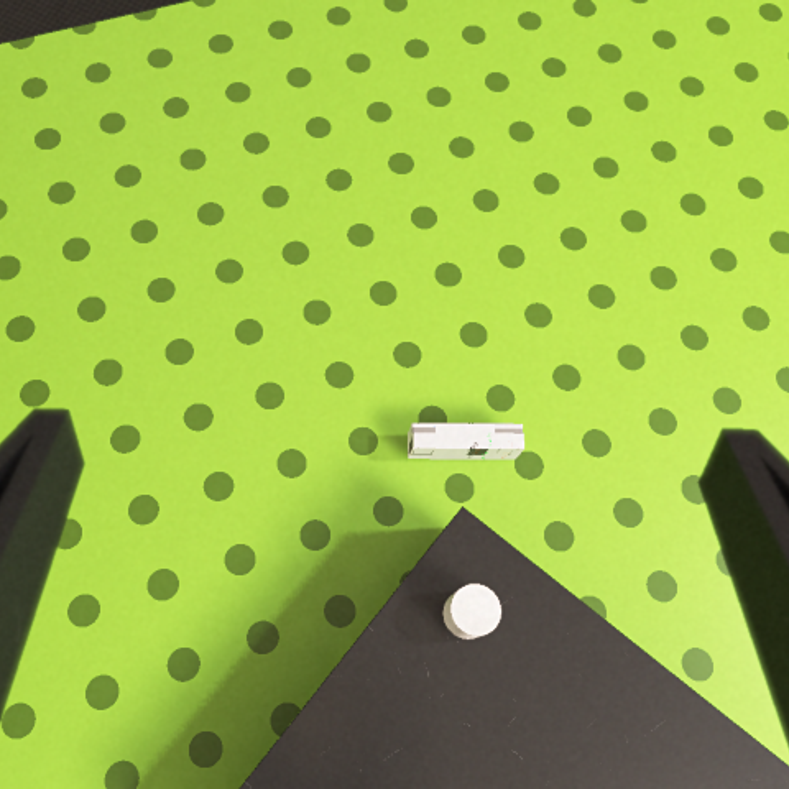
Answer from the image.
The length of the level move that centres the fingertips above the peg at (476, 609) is 61 millimeters.
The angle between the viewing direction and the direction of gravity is 21°.
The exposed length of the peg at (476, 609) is 22 millimeters.
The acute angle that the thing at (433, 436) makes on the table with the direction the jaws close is 2°.
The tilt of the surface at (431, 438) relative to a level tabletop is 1°.
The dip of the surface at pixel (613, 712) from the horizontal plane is 0°.
